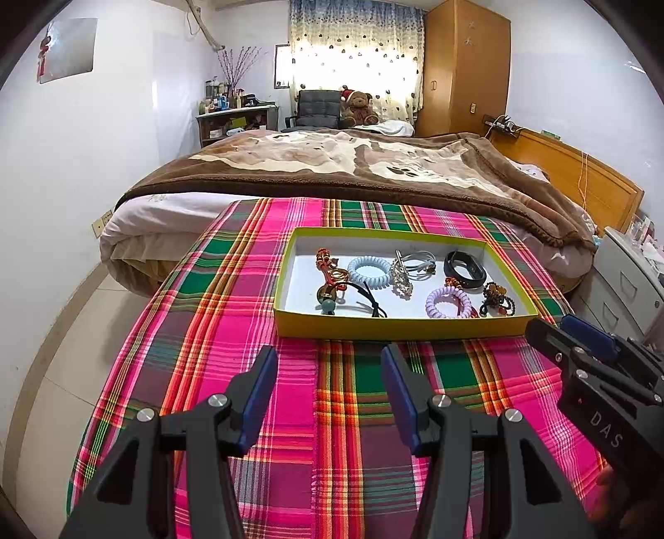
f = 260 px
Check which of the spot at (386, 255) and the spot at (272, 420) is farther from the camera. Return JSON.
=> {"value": "spot at (386, 255)"}
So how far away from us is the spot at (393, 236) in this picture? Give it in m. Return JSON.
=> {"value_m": 0.322}
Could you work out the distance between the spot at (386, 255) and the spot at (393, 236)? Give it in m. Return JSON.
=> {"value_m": 0.026}
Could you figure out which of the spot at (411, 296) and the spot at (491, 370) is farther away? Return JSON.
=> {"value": "spot at (411, 296)"}
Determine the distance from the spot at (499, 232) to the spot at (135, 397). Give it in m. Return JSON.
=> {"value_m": 0.596}
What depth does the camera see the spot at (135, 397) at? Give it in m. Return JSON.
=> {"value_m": 0.157}
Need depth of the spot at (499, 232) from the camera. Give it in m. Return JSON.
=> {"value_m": 0.412}
